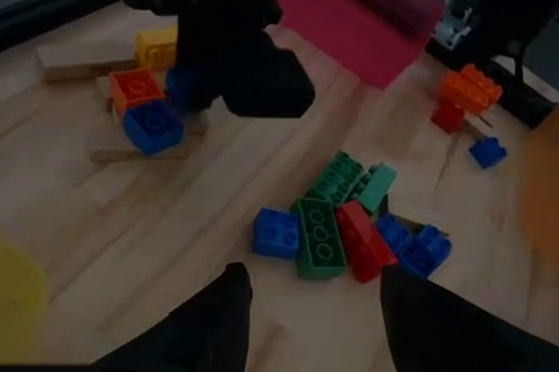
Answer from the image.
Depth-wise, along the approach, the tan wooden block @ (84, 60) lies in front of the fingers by 0.26 metres.
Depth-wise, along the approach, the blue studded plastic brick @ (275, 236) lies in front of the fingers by 0.19 metres.
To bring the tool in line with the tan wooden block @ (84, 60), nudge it left.
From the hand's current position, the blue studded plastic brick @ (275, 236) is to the left.
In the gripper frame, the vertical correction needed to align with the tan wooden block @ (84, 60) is 0.06 metres up.
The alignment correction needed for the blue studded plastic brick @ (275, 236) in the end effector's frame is 0.02 metres left and 0.06 metres down.
